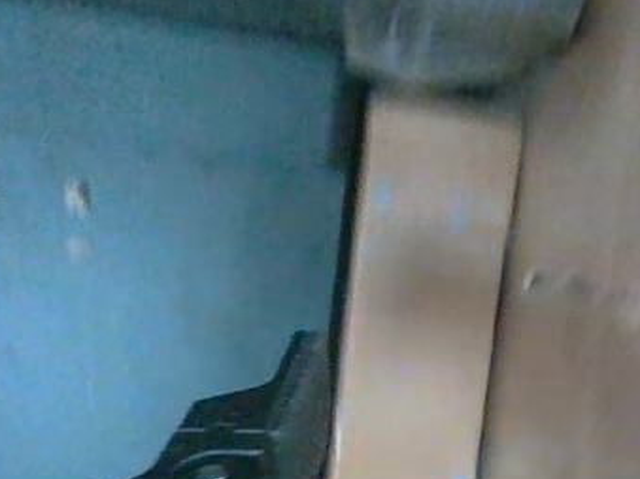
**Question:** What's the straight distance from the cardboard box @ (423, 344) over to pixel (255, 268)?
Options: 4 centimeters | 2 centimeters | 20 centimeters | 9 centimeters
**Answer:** 9 centimeters

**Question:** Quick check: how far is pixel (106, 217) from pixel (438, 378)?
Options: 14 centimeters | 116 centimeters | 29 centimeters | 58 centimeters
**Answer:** 14 centimeters

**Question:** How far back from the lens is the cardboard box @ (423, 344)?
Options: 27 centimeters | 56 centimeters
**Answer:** 27 centimeters

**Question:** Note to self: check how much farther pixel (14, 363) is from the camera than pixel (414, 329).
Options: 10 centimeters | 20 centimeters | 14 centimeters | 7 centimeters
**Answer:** 7 centimeters

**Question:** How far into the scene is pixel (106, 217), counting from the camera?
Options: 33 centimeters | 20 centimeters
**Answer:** 33 centimeters

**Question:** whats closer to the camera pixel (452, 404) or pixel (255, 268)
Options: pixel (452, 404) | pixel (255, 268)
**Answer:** pixel (452, 404)

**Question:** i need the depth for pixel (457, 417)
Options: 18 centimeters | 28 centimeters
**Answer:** 28 centimeters

